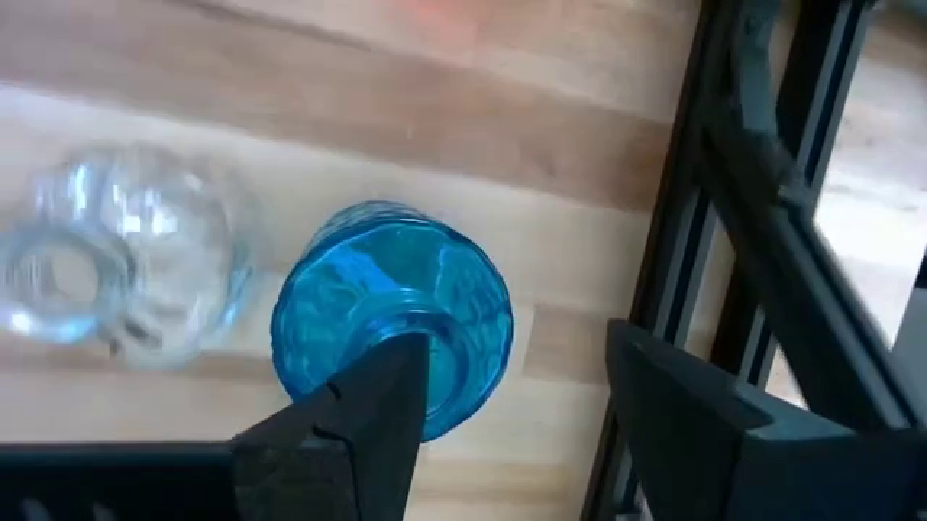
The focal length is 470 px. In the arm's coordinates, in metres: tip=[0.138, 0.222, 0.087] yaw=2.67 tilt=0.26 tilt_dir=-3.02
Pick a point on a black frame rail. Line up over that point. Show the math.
Black frame rail: pixel (751, 145)
Going straight down, the gripper lands at: (446, 254)
Offset right in the image ≈ 0.113 m
Offset up in the image ≈ 0.047 m
Image right, in the arm's axes = (cos(yaw), sin(yaw)) = (cos(2.67), sin(2.67)) = (-0.891, 0.454)
Image up, in the arm's axes = (-sin(yaw), cos(yaw)) = (-0.454, -0.891)
Move = offset right · image right + offset up · image up = 0.113 · (-0.891, 0.454) + 0.047 · (-0.454, -0.891) = (-0.122, 0.009) m
Target = tip + move = (0.138, 0.222) + (-0.122, 0.009) = (0.016, 0.231) m
Length of the move = √((-0.122)² + 0.009²) = 0.122 m
Already lined up (within 0.02 m)? 0.122 ≥ 0.02, so no
